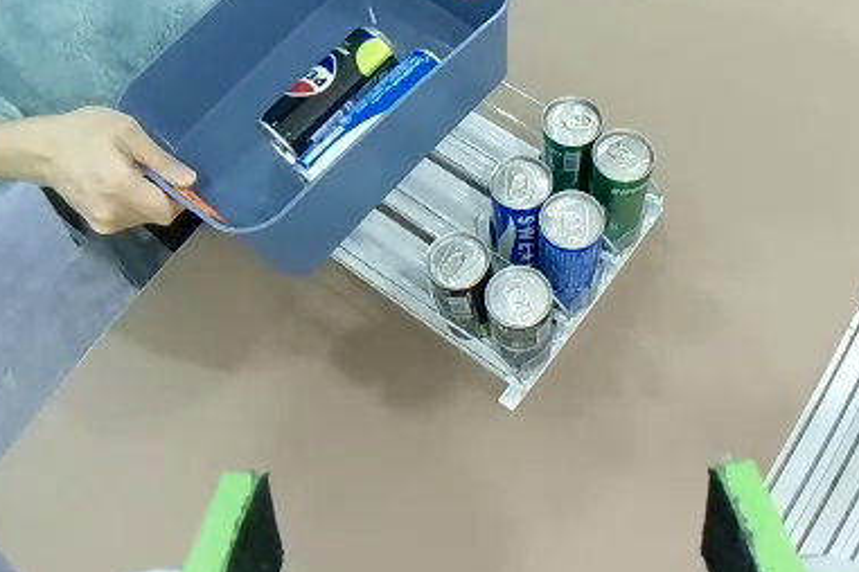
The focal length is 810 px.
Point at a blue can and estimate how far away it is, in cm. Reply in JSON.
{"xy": [571, 217], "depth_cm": 62.9}
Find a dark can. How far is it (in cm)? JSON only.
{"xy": [521, 179], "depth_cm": 64.7}
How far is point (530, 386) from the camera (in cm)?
71.0
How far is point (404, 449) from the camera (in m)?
0.691
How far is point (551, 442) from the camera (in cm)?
68.8
